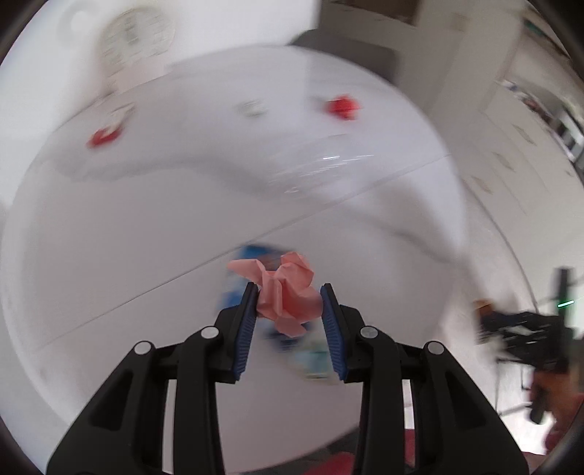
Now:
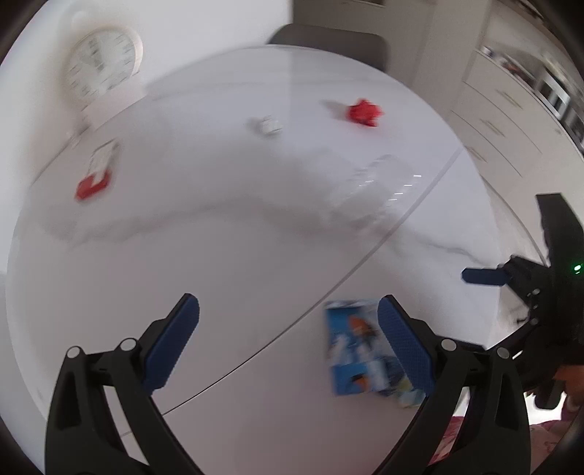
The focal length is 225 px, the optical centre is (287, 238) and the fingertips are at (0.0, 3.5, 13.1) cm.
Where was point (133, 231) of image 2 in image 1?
[123, 174]
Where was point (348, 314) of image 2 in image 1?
[258, 253]
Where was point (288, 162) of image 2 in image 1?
[259, 137]
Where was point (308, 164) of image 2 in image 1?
[275, 141]
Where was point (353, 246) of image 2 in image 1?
[287, 207]
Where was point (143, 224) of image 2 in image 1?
[133, 169]
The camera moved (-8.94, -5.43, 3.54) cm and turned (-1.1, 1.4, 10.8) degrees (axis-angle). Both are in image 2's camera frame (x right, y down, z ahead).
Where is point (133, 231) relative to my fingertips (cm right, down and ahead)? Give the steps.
Match in image 1: (123, 174)
Lens distortion: too large to triangulate
Depth ~ 25.5 cm
Right of the camera ~ -21.2 cm
Down from the camera ~ -0.9 cm
Offset = (right, down, depth) - fingertips = (-21.2, -0.9, 25.5) - (0.0, 3.5, 13.1) = (-21.2, -4.4, 12.4) cm
Would the fingertips close on that exact spot? no
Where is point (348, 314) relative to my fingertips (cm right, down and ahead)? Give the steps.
Match in image 1: (258, 253)
Lens distortion: small
With the camera's turn undone = (258, 253) rotated by (1.1, -1.4, -10.8) degrees = (255, 254)
Parallax in x = 255 - 348 = -93 px
Pixels from centre = 255 - 287 = -32 px
Depth = (focal length * move right - pixels from centre * move ahead) / parallax = (225 * (-8.94) - (-32) * 3.54) / (-93) = (-2011.5 - (-113.28)) / (-93) = -1898.22 / (-93) = 20.4 cm
Right of the camera ~ 5.8 cm
Down from the camera ~ 7.5 cm
Offset = (right, down, depth) - fingertips = (5.8, 7.5, 20.4) - (0.0, 3.5, 13.1) = (5.8, 4.0, 7.3) cm
Would the fingertips close on that exact spot? no
